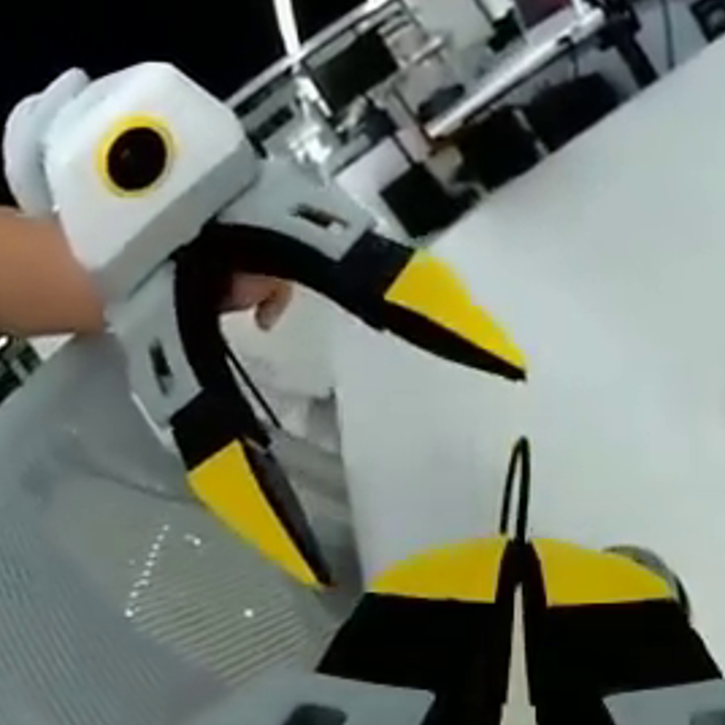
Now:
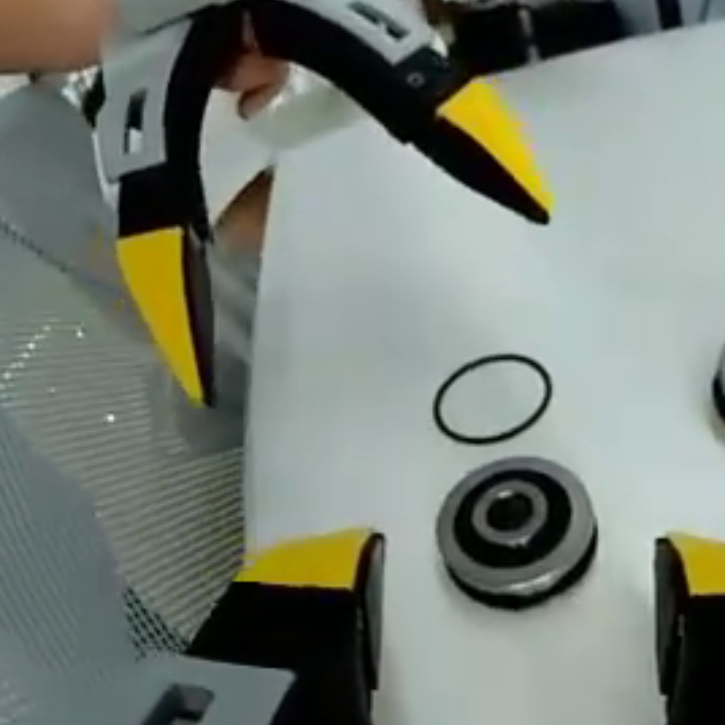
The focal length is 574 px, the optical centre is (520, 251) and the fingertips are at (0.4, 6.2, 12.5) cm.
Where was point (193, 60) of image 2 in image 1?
[188, 299]
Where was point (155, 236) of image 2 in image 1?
[219, 458]
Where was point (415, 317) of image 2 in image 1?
[477, 447]
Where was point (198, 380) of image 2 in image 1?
[307, 566]
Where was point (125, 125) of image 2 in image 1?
[155, 373]
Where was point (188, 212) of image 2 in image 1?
[241, 427]
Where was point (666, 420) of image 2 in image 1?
[722, 468]
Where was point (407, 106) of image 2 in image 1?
[364, 297]
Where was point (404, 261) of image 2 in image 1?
[450, 407]
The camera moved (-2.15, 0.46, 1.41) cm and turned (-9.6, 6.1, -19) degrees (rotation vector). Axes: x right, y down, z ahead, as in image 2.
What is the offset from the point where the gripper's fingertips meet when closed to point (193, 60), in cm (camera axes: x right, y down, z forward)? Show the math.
Same point in image 1: (188, 299)
Lens distortion: too large to triangulate
Depth ≈ 16.3 cm
Right of the camera ≈ -11.0 cm
Down from the camera ≈ -6.4 cm
Offset = (right, down, depth) - fingertips = (-11.0, -6.4, 16.3) - (0.4, 6.2, 12.5) = (-11.4, -12.6, 3.8) cm
If I closed now, would that point be between the fingertips? no
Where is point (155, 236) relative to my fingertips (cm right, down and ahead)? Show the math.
Same point in image 1: (219, 458)
Lens distortion: too large to triangulate
Depth ≈ 13.5 cm
Right of the camera ≈ -10.0 cm
Down from the camera ≈ -0.4 cm
Offset = (right, down, depth) - fingertips = (-10.0, -0.4, 13.5) - (0.4, 6.2, 12.5) = (-10.4, -6.6, 1.0) cm
If I closed now, would that point be between the fingertips? no
